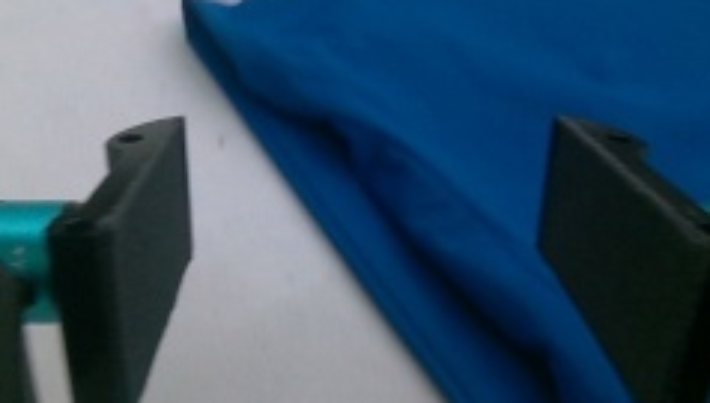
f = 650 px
Q1. please estimate depth for pixel (284, 141)
1. 111 millimetres 2. 198 millimetres
A1. 2. 198 millimetres

Q2. How much distance separates the camera from pixel (437, 213)?
1. 550 millimetres 2. 187 millimetres 3. 321 millimetres
A2. 2. 187 millimetres

Q3. Which of these two is further from the camera: pixel (332, 135), pixel (559, 365)?
1. pixel (332, 135) 2. pixel (559, 365)
A3. 1. pixel (332, 135)

Q4. How far does pixel (192, 4) lie from the point of view of this shot?
1. 424 millimetres 2. 1669 millimetres 3. 842 millimetres 4. 214 millimetres
A4. 4. 214 millimetres

Q5. If I'm looking through this camera, how far away is pixel (419, 243)?
1. 17 millimetres 2. 38 millimetres 3. 184 millimetres 4. 84 millimetres
A5. 3. 184 millimetres

Q6. Estimate the real-world distance between pixel (284, 141) and pixel (192, 4).
1. 19 millimetres 2. 61 millimetres 3. 34 millimetres 4. 10 millimetres
A6. 2. 61 millimetres

